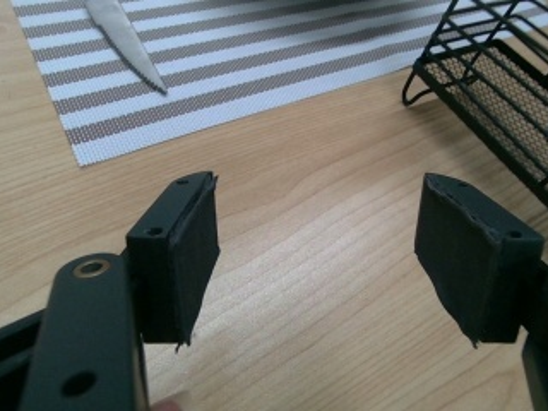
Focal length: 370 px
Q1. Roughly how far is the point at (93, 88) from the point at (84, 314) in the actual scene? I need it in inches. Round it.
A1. Estimated: 7 in.

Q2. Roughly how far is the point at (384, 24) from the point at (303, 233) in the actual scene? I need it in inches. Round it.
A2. Estimated: 8 in.

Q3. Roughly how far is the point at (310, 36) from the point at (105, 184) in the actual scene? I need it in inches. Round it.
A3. Estimated: 7 in.

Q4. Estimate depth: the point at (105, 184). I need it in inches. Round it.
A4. Approximately 7 in.

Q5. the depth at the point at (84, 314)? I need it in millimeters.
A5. It's about 62 mm away.

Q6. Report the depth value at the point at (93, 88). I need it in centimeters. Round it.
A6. I'd say 21 cm.

